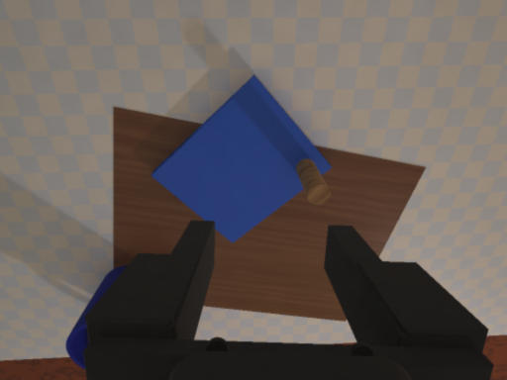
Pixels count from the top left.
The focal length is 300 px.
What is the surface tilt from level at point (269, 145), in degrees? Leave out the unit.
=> 0
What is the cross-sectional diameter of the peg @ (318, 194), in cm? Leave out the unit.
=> 1.7
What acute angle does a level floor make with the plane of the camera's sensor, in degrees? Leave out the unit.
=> 28
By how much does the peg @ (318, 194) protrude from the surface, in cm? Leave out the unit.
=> 4.8
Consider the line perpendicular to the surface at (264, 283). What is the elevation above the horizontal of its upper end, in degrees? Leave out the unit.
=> 90
